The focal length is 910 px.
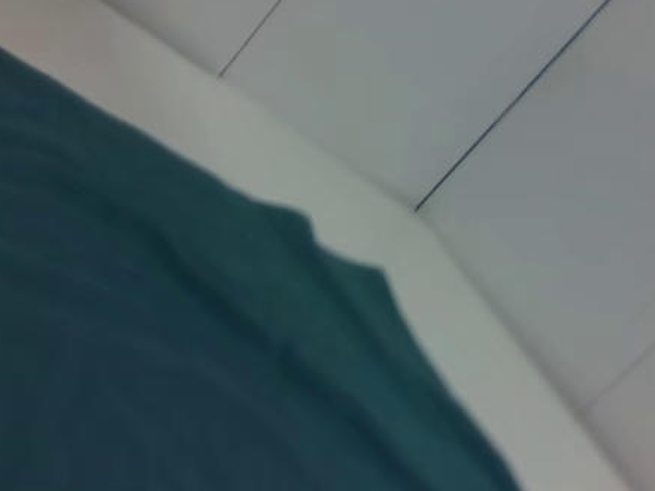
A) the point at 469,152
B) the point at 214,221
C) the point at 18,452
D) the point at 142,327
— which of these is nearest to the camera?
the point at 18,452

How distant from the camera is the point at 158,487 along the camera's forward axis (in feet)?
1.166

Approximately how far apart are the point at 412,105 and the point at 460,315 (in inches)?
12.91

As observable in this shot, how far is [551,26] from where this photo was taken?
47.18 inches

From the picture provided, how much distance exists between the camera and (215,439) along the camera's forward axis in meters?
0.414

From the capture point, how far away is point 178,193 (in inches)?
24.80

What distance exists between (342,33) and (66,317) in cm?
73.9

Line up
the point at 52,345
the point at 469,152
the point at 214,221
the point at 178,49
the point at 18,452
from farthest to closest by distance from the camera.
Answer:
the point at 469,152
the point at 178,49
the point at 214,221
the point at 52,345
the point at 18,452

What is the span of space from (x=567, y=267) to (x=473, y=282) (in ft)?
0.414

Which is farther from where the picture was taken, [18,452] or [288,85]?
[288,85]

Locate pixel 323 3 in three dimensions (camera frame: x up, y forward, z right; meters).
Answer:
(0.276, 1.039, -0.005)

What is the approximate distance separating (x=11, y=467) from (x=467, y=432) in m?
0.425

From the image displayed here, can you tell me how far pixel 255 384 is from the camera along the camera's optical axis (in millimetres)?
488

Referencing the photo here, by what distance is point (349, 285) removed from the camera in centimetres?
72.5

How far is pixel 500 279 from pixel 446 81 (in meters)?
0.267

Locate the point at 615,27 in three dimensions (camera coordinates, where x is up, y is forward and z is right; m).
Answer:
(0.284, 1.193, 0.374)

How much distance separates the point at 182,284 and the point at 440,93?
0.744 meters

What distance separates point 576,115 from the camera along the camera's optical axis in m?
1.186

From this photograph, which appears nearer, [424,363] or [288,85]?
[424,363]

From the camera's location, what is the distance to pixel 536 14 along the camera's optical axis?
1.176 meters

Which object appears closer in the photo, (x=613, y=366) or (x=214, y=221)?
(x=214, y=221)

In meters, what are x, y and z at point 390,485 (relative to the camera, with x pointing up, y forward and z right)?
(-0.134, 0.508, 0.035)

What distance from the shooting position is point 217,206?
665 millimetres
